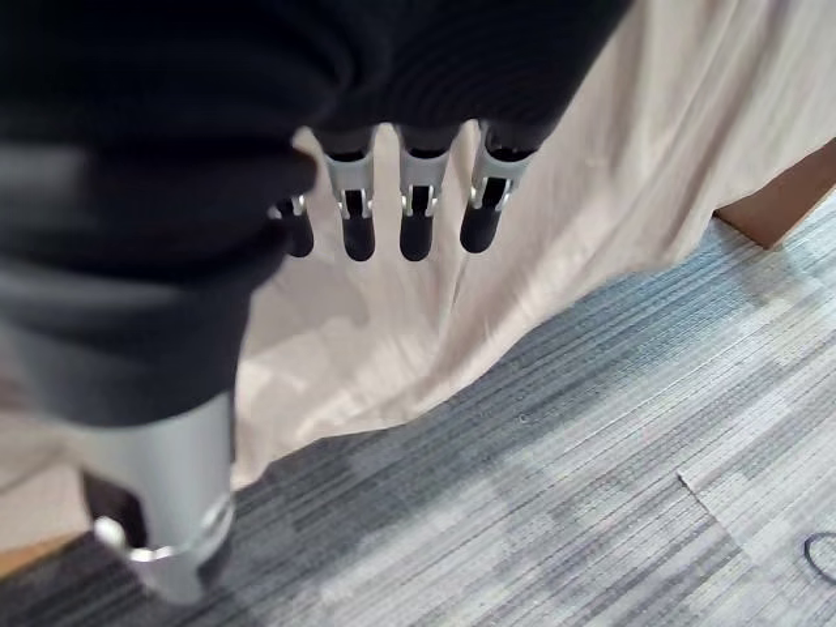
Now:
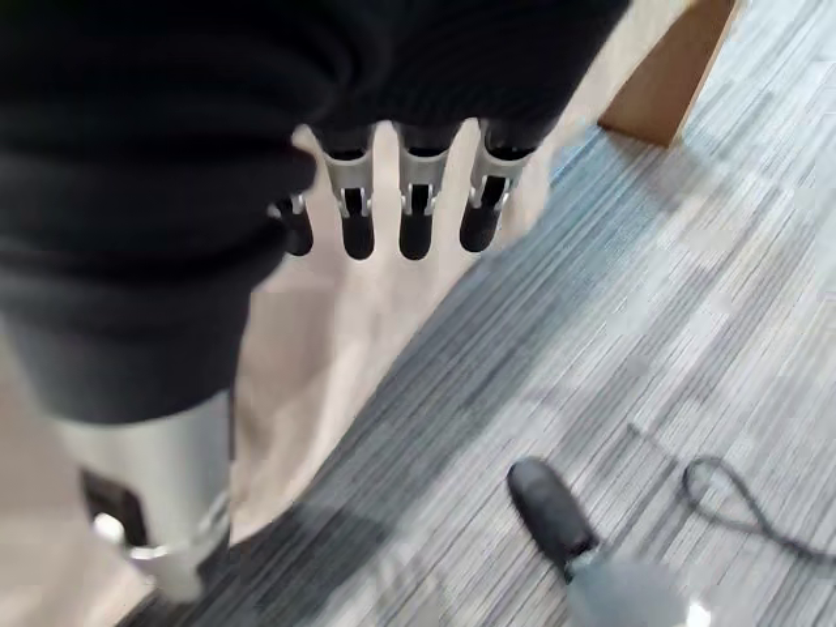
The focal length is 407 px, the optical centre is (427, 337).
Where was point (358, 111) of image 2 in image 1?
on the gripper
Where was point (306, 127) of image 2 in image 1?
on the gripper
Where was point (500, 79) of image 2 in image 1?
on the gripper
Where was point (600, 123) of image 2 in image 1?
on the gripper
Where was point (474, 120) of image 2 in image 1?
on the gripper
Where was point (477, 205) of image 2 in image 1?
on the gripper
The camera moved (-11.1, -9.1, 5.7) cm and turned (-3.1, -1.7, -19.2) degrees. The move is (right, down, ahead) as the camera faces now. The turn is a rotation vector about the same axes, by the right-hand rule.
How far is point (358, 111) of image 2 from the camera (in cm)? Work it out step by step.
Same point in image 1: it moves with the camera, so can't triangulate
Depth ≈ 7.8 cm
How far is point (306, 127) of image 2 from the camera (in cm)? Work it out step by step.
Same point in image 1: it moves with the camera, so can't triangulate
Depth ≈ 8.8 cm
